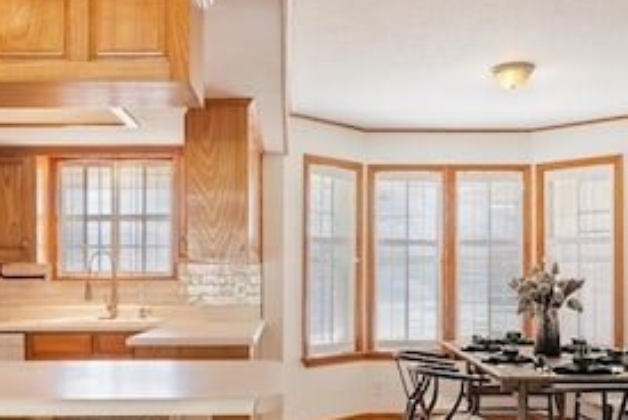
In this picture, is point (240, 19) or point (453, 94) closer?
point (240, 19)

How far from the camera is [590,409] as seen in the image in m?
6.21

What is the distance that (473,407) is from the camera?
16.5 ft

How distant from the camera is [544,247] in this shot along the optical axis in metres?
7.58

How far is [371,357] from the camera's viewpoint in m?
7.47

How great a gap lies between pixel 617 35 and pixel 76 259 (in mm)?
4289

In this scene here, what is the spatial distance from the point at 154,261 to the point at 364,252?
178 centimetres

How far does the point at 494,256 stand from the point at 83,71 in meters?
5.58

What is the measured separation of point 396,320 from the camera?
7577mm

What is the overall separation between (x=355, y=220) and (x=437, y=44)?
2723mm

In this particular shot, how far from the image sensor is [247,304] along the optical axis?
6141mm

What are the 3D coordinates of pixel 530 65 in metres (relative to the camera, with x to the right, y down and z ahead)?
(1.29, -0.85, 5.39)

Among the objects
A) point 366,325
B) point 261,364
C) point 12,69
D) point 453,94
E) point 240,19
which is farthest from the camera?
point 366,325

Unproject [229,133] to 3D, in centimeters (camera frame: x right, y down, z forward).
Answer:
(-49, -43, 516)

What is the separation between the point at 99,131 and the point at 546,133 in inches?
149

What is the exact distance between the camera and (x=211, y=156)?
5.16 metres

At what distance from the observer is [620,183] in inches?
278

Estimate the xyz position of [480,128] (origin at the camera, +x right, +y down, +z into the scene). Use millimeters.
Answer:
(1424, -679, 7714)

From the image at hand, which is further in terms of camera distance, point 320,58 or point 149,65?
point 320,58

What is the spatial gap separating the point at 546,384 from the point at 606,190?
141 inches

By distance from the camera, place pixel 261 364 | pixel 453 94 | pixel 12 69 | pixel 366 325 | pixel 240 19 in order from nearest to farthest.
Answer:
pixel 12 69 < pixel 261 364 < pixel 240 19 < pixel 453 94 < pixel 366 325

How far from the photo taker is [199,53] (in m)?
2.83

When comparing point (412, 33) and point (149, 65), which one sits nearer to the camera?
point (149, 65)
